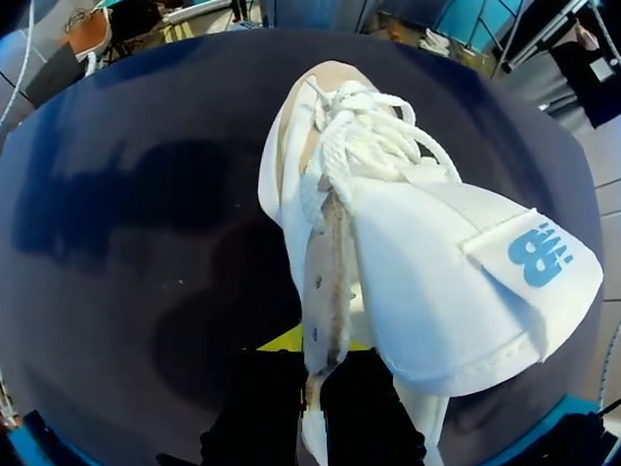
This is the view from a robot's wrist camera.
Compute the depth of the point at x=504, y=194 in camera coordinates. Round it.
Around 0.21 metres
Say the depth of the point at x=137, y=220. Round it.
Around 0.18 metres
How far is the point at x=177, y=115 from where the picture was taken? Round it.
Around 0.19 metres
